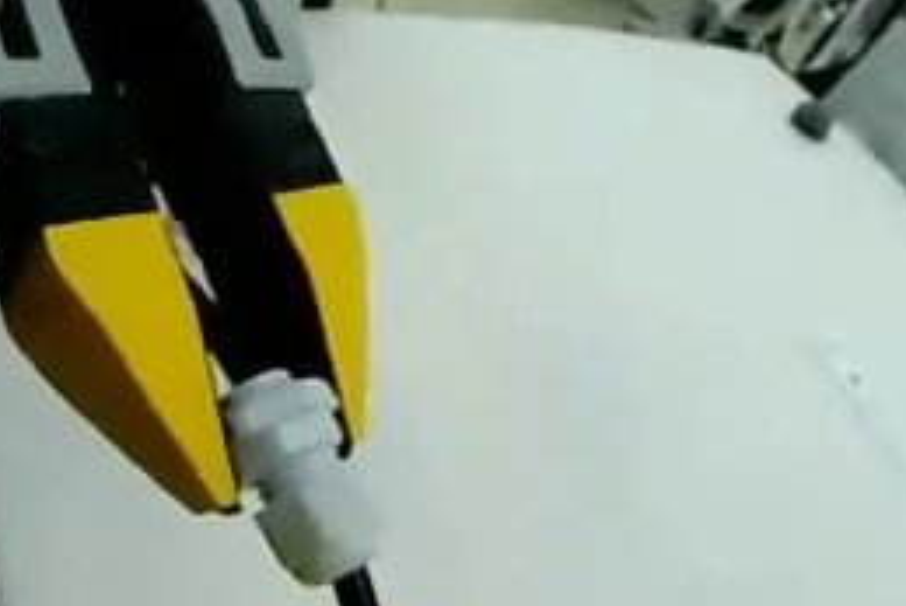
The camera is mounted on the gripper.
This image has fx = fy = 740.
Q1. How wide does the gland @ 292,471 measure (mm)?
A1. Roughly 16 millimeters

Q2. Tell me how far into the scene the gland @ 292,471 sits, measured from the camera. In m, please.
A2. Roughly 0.110 meters

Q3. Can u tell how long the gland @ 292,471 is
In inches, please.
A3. Roughly 1.4 inches

